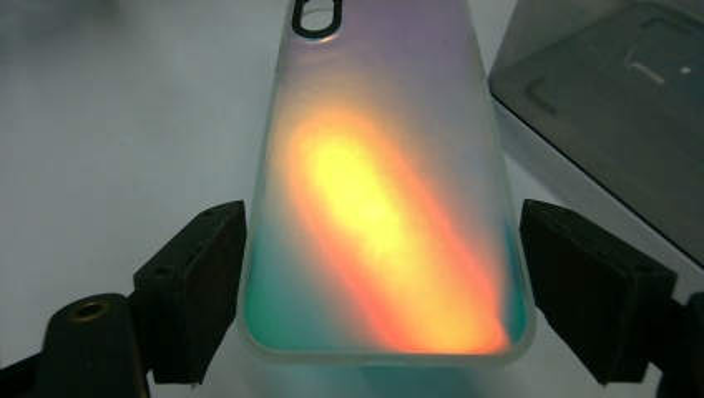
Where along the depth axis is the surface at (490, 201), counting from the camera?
9.5 cm, roughly.
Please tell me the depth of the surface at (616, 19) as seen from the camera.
It's about 23.3 cm away.
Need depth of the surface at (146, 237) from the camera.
The surface at (146, 237) sits about 14.9 cm away.
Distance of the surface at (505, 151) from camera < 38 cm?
Yes
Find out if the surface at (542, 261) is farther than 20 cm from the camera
No
